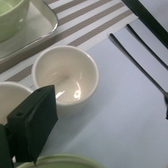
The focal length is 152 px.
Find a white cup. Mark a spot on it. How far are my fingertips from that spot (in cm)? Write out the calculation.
Where the fingertips would meet: at (110, 94), depth ≈ 11.4 cm
White cup: at (66, 76), depth ≈ 20.3 cm
Forward = object depth - fingertip depth = 20.3 - 11.4 = 8.9 cm
Right of the fingertips ≈ -5.2 cm
Down from the fingertips ≈ -1.7 cm
Straight-line distance = √(forward² + right² + down²) = √(8.9² + (-5.2)² + (-1.7)²) = 10.4 cm
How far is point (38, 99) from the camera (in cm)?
7.4
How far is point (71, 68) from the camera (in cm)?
18.8
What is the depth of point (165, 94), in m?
0.244
